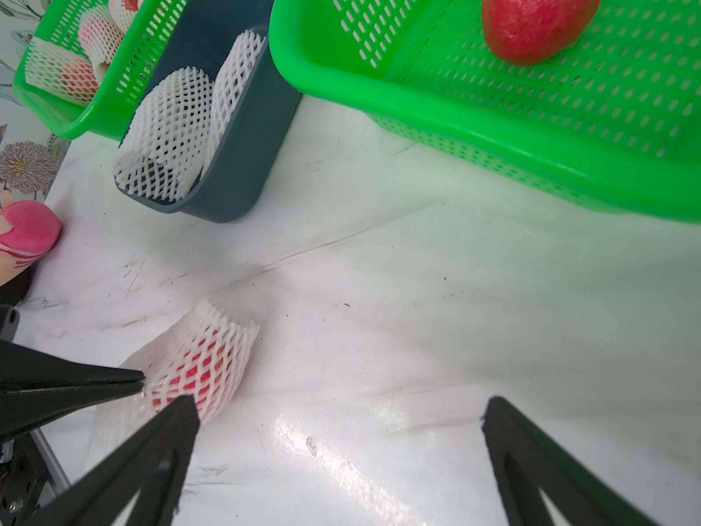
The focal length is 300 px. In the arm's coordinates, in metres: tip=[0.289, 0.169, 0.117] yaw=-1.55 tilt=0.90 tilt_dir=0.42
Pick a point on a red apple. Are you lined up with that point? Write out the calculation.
Red apple: pixel (533, 26)
Going straight down, the gripper lands at: (416, 393)
Gap right in the image ~ 0.090 m
Gap up in the image ~ 0.178 m
Image right, in the arm's axes = (cos(yaw), sin(yaw)) = (cos(-1.55), sin(-1.55)) = (0.021, -1.000)
Image up, in the arm's axes = (-sin(yaw), cos(yaw)) = (1.000, 0.021)
Move = gap right * image right + gap up * image up = 0.090 * (0.021, -1.000) + 0.178 * (1.000, 0.021) = (0.180, -0.086) m
Goal = tip + move = (0.289, 0.169) + (0.180, -0.086) = (0.469, 0.083) m
Distance to move = sqrt(0.180**2 + (-0.086)**2) = 0.199 m
Lined up (within 0.02 m)? 0.199 >= 0.02, so no
